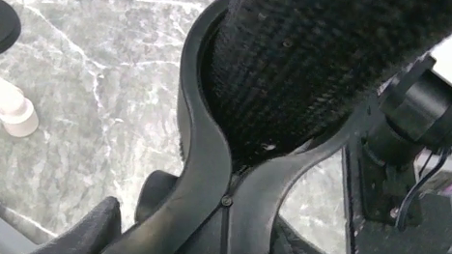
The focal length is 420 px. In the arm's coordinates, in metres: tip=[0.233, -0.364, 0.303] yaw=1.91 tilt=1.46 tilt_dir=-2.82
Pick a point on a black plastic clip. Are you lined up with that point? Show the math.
Black plastic clip: pixel (214, 218)
Spot straight below the gripper: (196, 210)
Error right in the image ≈ 0.002 m
Error up in the image ≈ -0.021 m
Image right, in the arm's axes = (cos(yaw), sin(yaw)) = (cos(1.91), sin(1.91)) = (-0.333, 0.943)
Image up, in the arm's axes = (-sin(yaw), cos(yaw)) = (-0.943, -0.333)
Move = error right × image right + error up × image up = 0.002 × (-0.333, 0.943) + (-0.021) × (-0.943, -0.333) = (0.019, 0.009) m
Target = tip + move = (0.233, -0.364) + (0.019, 0.009) = (0.252, -0.355) m
Length of the move = √(0.019² + 0.009²) = 0.021 m
Lined up (within 0.02 m)? 0.021 ≥ 0.02, so no
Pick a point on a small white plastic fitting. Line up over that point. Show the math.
Small white plastic fitting: pixel (11, 105)
Spot straight below the gripper: (196, 210)
Error right in the image ≈ -0.189 m
Error up in the image ≈ 0.225 m
Image right, in the arm's axes = (cos(yaw), sin(yaw)) = (cos(1.91), sin(1.91)) = (-0.333, 0.943)
Image up, in the arm's axes = (-sin(yaw), cos(yaw)) = (-0.943, -0.333)
Move = error right × image right + error up × image up = -0.189 × (-0.333, 0.943) + 0.225 × (-0.943, -0.333) = (-0.149, -0.253) m
Target = tip + move = (0.233, -0.364) + (-0.149, -0.253) = (0.084, -0.617) m
Length of the move = √((-0.149)² + (-0.253)²) = 0.294 m
Lined up before the move (within 0.02 m)? 0.294 ≥ 0.02, so no
